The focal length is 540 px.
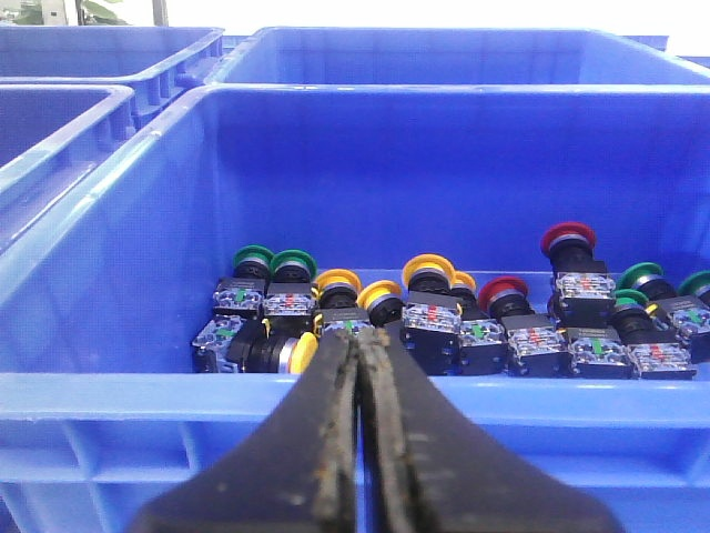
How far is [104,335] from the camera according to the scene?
0.796ft

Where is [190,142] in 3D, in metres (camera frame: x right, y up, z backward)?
(-0.109, 0.065, -0.359)

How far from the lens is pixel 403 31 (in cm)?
68.7

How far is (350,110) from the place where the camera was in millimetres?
413

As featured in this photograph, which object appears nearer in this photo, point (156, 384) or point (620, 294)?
point (156, 384)

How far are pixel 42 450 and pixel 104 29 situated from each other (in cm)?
66.2

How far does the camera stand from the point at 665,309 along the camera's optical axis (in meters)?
0.39

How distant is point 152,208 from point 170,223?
0.03 meters

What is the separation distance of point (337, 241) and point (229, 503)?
41.2cm

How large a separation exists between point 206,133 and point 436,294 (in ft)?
0.66

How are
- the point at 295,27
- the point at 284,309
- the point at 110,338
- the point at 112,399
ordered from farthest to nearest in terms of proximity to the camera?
1. the point at 295,27
2. the point at 284,309
3. the point at 110,338
4. the point at 112,399

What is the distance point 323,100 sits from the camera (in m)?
0.41

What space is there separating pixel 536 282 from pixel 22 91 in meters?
0.43

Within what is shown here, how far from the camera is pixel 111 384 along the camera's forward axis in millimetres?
139

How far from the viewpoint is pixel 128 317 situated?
266mm

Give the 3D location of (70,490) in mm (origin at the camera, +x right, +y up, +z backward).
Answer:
(-81, -71, -156)

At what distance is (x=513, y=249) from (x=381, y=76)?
344 millimetres

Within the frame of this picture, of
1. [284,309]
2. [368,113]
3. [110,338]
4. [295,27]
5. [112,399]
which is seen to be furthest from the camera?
[295,27]

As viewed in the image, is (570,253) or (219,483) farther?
(570,253)

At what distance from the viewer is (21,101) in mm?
406

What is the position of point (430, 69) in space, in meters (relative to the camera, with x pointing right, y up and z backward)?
(0.097, 0.223, -0.708)

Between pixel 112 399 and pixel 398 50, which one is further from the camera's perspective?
pixel 398 50

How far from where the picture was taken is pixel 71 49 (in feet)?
2.27
